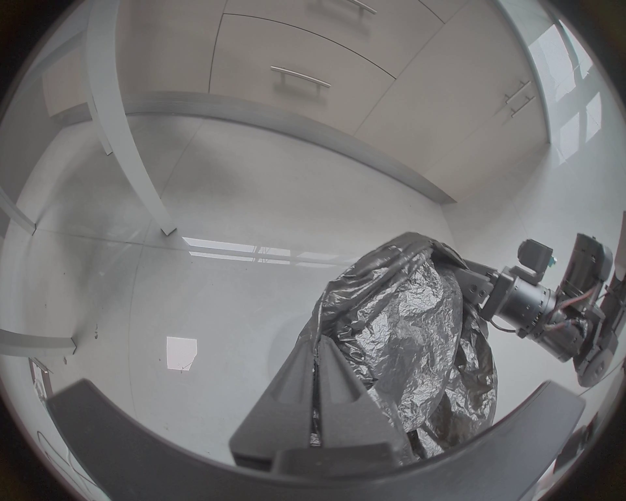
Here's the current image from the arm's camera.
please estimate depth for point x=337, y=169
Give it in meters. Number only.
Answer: 0.556
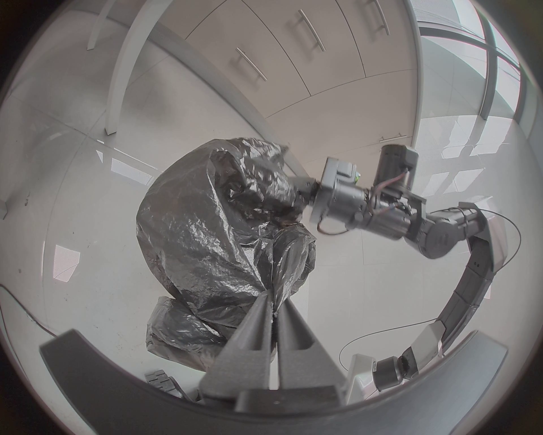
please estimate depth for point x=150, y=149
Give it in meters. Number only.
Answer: 0.295
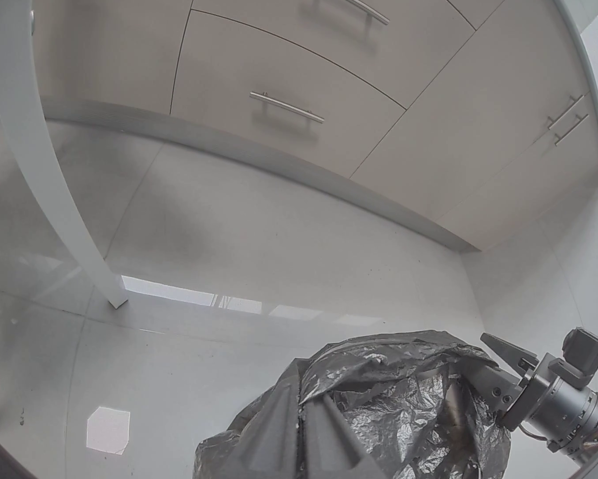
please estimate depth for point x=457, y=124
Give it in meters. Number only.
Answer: 0.441
